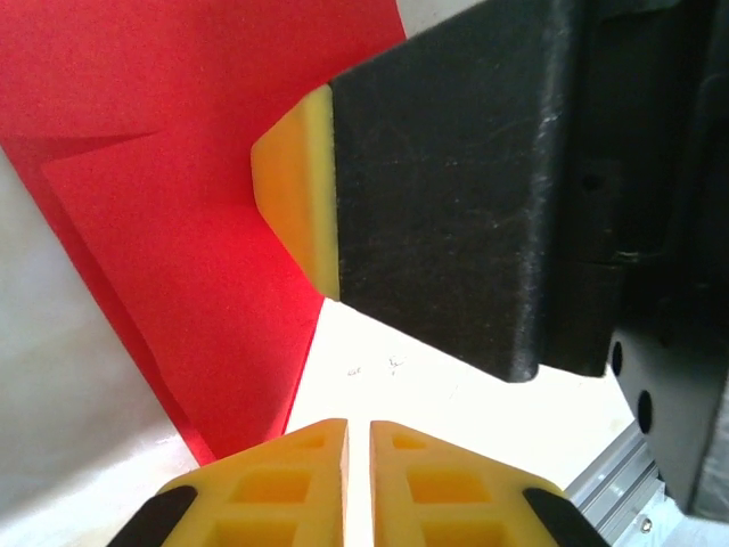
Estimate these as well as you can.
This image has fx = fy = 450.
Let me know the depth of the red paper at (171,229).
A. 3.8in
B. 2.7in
A.
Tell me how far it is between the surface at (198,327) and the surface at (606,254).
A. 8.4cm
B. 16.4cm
A.
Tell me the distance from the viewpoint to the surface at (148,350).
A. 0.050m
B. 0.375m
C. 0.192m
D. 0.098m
D.
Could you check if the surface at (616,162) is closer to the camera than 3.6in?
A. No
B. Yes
B.
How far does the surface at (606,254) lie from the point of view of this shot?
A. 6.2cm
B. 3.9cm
A.
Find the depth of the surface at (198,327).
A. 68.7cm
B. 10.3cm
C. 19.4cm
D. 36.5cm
B.
